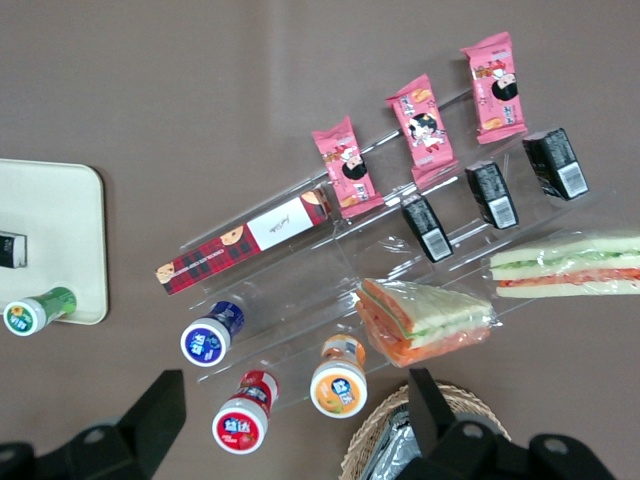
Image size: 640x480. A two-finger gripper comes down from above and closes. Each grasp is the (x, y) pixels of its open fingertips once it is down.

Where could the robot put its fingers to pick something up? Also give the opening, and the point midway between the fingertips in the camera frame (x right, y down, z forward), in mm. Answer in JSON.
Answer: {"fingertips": [[391, 210], [457, 246]], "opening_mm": 88, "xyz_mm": [116, -14, 450]}

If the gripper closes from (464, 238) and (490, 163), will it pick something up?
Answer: No

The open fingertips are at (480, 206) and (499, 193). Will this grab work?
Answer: No

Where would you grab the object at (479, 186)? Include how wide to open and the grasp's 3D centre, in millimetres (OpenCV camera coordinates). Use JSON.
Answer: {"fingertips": [[467, 204], [509, 185]], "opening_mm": 50, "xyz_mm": [185, -51, 434]}

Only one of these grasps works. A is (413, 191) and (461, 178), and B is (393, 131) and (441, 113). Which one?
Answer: B

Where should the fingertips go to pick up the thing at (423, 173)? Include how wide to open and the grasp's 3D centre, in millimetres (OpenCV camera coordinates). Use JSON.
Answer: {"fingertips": [[395, 142], [446, 121]], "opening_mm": 69, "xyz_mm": [126, -142, 503]}

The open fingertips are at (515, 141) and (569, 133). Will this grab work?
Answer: Yes

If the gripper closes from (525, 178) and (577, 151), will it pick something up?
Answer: Yes

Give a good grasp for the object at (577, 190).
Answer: [[512, 168], [591, 161]]

